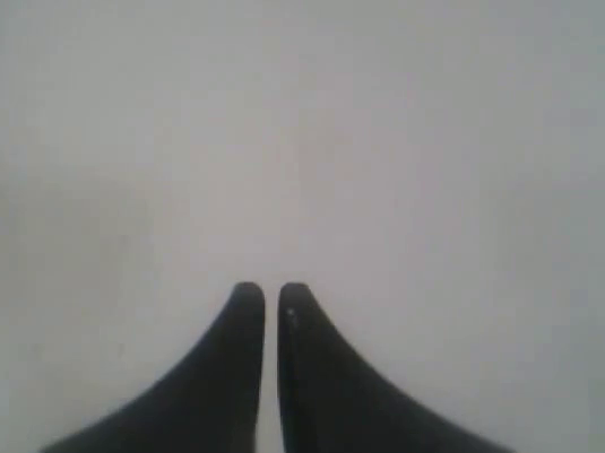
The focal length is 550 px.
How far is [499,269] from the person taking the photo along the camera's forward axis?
369 millimetres

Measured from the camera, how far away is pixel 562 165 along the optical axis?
0.378m

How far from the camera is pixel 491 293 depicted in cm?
36.8

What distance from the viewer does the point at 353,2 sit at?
380 mm

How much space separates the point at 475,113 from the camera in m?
0.378

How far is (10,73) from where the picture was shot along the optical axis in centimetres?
35.7

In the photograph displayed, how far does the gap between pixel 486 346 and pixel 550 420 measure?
0.194ft

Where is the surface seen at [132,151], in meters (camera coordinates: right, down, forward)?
(-0.111, -0.049, 0.357)

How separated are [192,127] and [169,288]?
0.106 metres

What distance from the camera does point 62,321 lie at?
34.6 centimetres

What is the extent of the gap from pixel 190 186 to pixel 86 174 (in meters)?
0.067

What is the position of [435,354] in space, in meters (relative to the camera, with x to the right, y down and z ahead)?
(0.084, 0.080, 0.363)

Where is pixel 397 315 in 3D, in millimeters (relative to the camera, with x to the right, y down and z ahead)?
(60, 56, 362)

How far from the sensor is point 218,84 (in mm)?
366

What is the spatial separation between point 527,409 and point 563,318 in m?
0.062

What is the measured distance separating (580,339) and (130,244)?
0.292 metres

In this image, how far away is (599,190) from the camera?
379mm

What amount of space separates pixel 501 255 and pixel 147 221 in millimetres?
229
